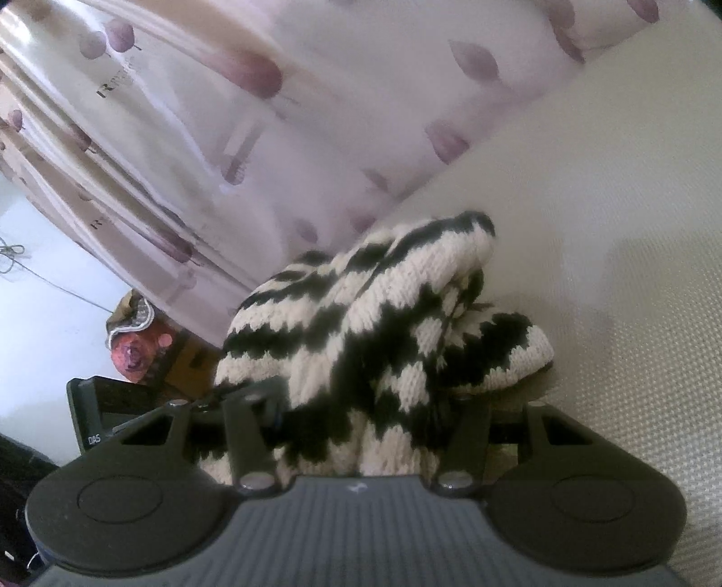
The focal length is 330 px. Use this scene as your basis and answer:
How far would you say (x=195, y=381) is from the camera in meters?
1.085

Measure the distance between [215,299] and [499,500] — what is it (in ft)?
3.970

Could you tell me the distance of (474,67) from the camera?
1.296 feet

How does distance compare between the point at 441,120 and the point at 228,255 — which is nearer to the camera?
the point at 441,120

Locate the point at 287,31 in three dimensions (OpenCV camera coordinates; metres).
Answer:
(-0.113, -0.442, 0.416)

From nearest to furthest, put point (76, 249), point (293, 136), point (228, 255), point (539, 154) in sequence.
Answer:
point (539, 154), point (293, 136), point (228, 255), point (76, 249)

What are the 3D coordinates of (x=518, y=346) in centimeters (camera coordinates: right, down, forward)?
(6.4, 1.8, 12.1)

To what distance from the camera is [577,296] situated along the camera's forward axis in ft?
0.554

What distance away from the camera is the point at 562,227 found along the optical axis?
0.694ft

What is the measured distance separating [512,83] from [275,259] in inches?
26.31

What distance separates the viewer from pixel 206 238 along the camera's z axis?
31.19 inches

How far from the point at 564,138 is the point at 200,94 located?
66.1cm

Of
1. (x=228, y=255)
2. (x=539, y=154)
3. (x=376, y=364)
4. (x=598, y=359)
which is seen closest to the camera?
(x=376, y=364)

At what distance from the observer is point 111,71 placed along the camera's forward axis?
1.733 feet

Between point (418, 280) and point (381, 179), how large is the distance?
0.547 metres

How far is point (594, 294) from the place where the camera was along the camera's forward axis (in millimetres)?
159

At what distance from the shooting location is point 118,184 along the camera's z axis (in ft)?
2.544

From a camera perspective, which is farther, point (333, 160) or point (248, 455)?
point (333, 160)

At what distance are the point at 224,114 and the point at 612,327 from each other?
0.723 meters

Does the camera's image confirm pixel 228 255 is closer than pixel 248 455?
No

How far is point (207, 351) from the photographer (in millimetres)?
1134

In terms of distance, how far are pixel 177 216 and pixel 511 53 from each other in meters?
0.826

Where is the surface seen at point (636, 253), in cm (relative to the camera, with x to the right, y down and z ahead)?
(16.3, -2.7, 14.3)
